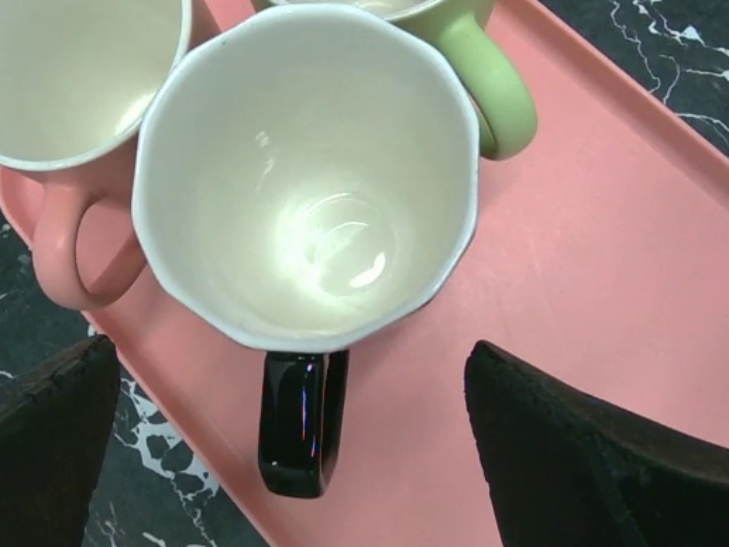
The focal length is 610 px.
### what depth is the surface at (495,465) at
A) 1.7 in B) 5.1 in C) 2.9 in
B) 5.1 in

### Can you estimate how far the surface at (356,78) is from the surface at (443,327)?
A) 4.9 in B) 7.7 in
A) 4.9 in

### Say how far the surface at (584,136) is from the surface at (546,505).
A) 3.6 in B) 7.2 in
B) 7.2 in

